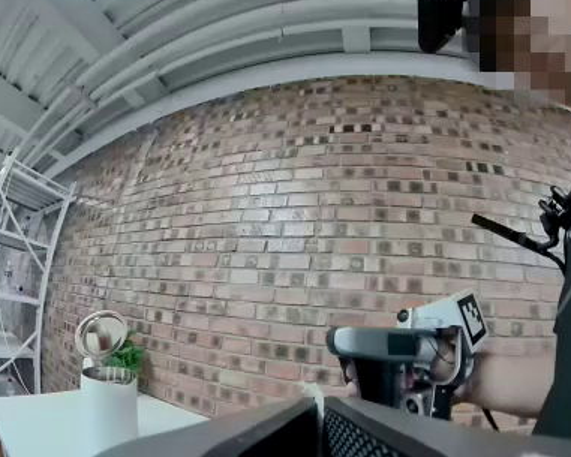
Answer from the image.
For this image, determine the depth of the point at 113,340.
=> About 47.6 centimeters.
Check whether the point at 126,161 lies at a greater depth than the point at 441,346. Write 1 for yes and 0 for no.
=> 1
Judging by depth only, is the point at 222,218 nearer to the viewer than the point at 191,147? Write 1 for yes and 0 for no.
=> 1
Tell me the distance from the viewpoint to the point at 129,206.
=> 119.1 centimeters.
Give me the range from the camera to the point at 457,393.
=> About 18.7 centimeters.
